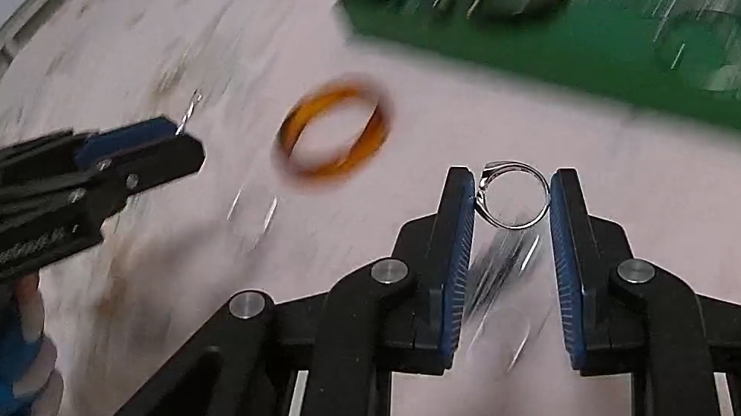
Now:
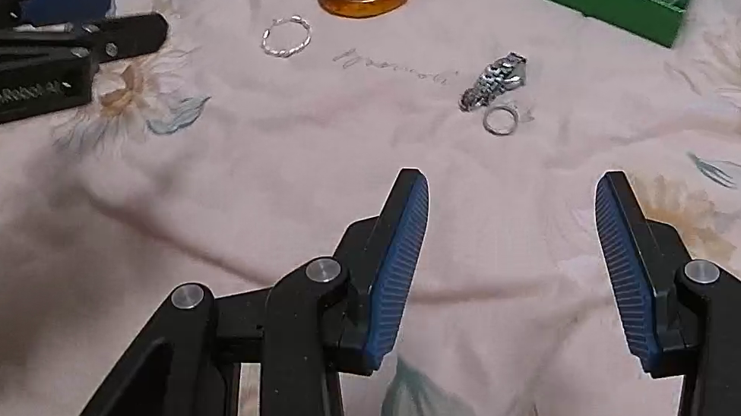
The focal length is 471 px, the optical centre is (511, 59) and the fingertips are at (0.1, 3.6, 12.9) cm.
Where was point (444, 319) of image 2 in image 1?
out of view
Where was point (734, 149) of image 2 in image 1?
out of view
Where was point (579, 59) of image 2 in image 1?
[633, 197]
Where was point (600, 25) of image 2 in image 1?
[658, 125]
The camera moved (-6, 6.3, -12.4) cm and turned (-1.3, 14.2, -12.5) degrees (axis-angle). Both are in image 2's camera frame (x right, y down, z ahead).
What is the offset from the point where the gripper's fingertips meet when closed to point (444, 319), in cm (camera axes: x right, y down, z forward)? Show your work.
Match in image 1: out of view, so can't triangulate
Depth: about 18.3 cm
Right of the camera: about -2.9 cm
Down from the camera: about 11.5 cm
Offset = (right, down, depth) - fingertips = (-2.9, 11.5, 18.3) - (0.1, 3.6, 12.9) = (-3.0, 7.9, 5.4) cm
Between the fingers? no
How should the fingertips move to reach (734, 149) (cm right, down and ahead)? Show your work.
Match in image 1: out of view, so can't triangulate
Depth: about 26.4 cm
Right of the camera: about 13.8 cm
Down from the camera: about 5.6 cm
Offset = (right, down, depth) - fingertips = (13.8, 5.6, 26.4) - (0.1, 3.6, 12.9) = (13.7, 2.0, 13.5) cm
Between the fingers? no
